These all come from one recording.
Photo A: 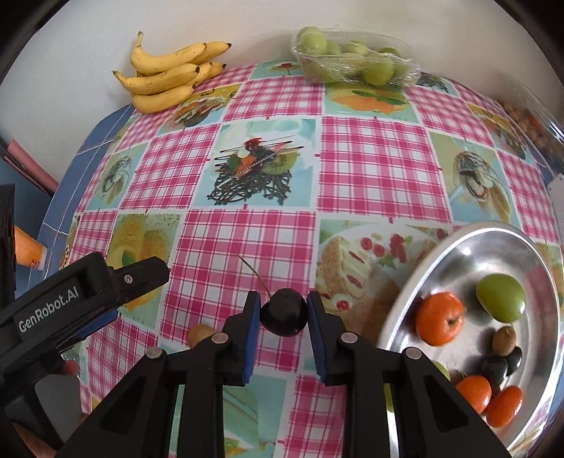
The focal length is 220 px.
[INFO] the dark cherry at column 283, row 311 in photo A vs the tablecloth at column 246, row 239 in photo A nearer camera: The dark cherry.
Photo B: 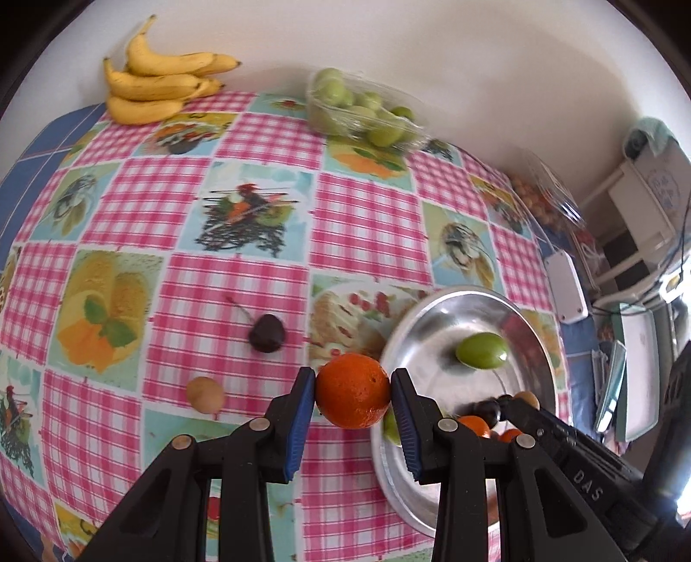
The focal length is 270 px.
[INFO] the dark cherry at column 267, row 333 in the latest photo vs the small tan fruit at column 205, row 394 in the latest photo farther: The dark cherry.
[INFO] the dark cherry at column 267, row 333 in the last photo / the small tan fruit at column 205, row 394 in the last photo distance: 6 centimeters.
